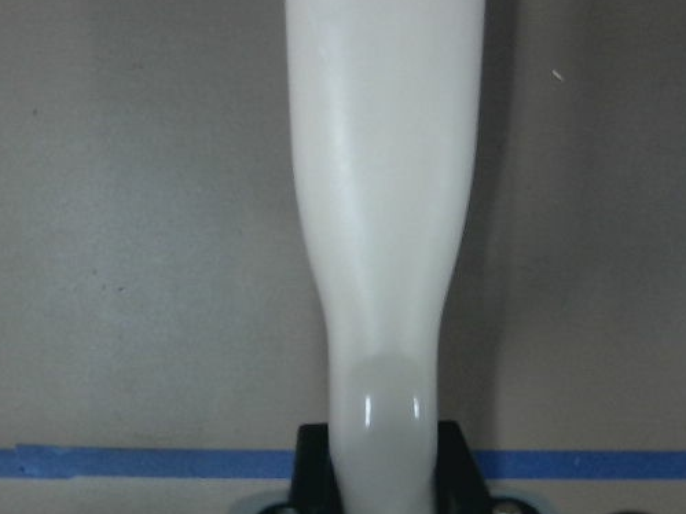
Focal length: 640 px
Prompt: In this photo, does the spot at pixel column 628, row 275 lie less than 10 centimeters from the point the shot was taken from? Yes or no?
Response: No

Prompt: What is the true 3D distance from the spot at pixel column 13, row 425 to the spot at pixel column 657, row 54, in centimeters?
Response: 21.7

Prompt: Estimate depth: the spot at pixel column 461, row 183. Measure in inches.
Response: 5.3

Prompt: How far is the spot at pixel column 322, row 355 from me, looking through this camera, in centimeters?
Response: 19.2

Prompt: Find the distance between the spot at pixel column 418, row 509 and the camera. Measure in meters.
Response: 0.140

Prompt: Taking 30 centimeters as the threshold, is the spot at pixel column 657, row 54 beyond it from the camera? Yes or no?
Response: No

